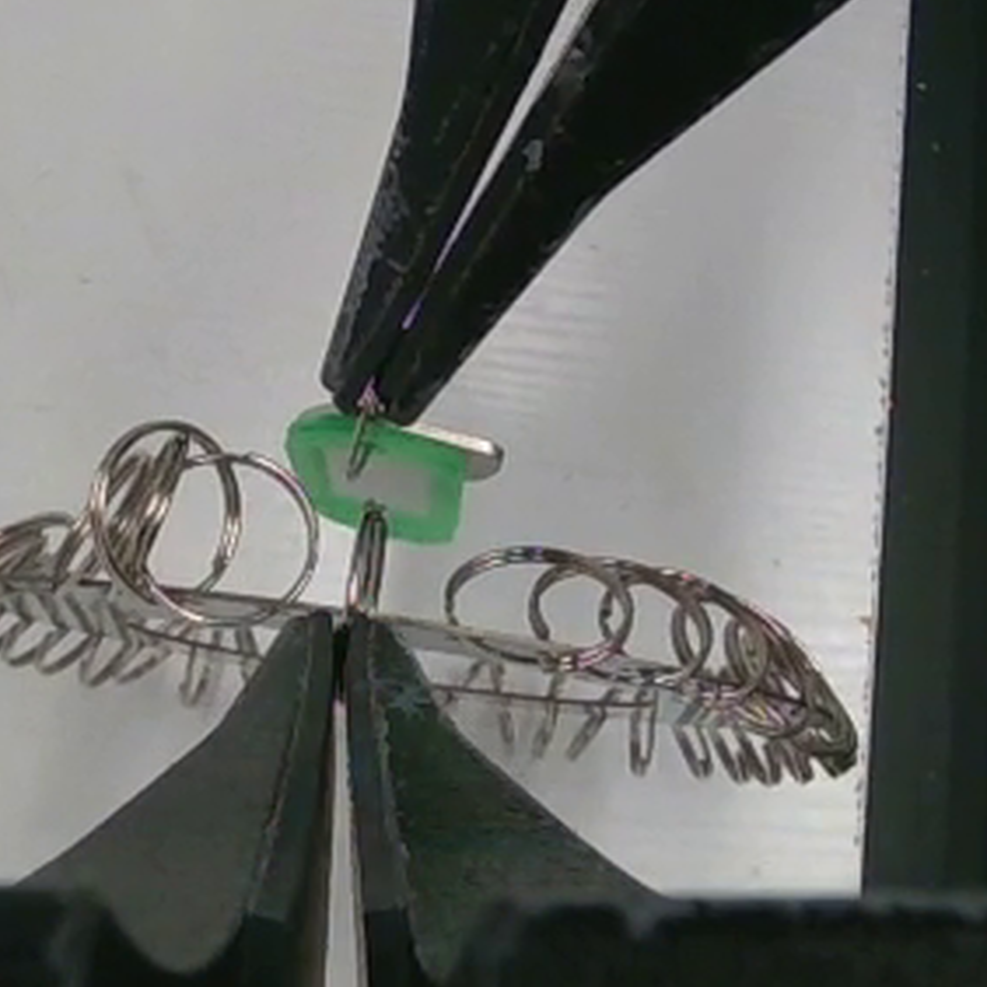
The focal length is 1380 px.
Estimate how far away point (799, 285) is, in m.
0.328
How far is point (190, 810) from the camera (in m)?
0.093
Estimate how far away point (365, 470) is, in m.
0.153
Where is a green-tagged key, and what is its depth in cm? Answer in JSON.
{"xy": [411, 470], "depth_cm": 15.2}
